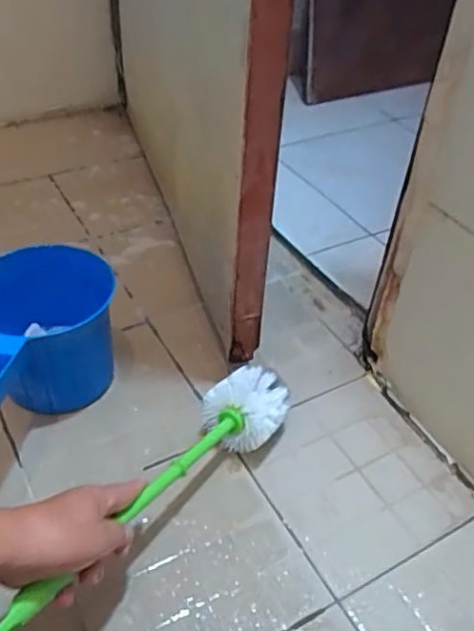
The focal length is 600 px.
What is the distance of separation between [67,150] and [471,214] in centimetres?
79.9

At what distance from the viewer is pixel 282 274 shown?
2.840 feet

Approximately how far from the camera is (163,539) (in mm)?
539

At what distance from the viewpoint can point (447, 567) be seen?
0.539 metres

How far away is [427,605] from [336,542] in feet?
0.307

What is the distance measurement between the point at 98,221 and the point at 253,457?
19.71 inches

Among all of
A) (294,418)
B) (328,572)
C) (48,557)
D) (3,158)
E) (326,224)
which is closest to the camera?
(48,557)

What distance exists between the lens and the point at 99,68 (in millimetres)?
1234

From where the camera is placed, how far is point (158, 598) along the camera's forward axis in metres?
0.501

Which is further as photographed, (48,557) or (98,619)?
(98,619)

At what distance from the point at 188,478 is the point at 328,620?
184 mm

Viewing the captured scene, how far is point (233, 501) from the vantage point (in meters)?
0.574

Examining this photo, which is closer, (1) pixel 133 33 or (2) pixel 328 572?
(2) pixel 328 572

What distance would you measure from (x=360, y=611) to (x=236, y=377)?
0.244 metres

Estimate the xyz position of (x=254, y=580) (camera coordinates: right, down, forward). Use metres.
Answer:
(0.015, 0.234, 0.517)

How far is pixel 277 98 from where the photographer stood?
1.625ft

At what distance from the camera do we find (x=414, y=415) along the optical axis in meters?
0.663

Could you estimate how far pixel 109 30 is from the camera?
120.6 centimetres

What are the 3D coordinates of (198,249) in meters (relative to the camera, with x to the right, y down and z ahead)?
(-0.047, -0.082, 0.752)

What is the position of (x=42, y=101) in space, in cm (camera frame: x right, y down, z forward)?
(-37.9, -41.5, 119.3)

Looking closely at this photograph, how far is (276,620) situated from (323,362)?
1.059ft

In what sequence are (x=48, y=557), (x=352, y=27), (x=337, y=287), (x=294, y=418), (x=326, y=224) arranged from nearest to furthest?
(x=48, y=557)
(x=294, y=418)
(x=337, y=287)
(x=326, y=224)
(x=352, y=27)
